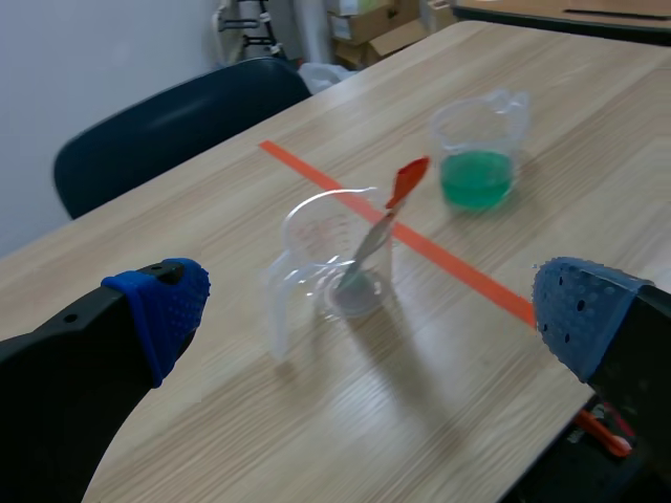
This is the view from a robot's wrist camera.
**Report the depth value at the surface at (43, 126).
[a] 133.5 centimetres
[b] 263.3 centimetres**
[a]

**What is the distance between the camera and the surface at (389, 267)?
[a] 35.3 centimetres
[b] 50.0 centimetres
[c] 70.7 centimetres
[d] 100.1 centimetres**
[a]

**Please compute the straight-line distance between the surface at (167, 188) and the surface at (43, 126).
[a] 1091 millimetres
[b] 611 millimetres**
[a]

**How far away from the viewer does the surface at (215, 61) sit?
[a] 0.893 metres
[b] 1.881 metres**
[b]

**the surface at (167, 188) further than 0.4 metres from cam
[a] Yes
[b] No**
[a]

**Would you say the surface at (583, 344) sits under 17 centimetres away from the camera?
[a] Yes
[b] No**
[a]

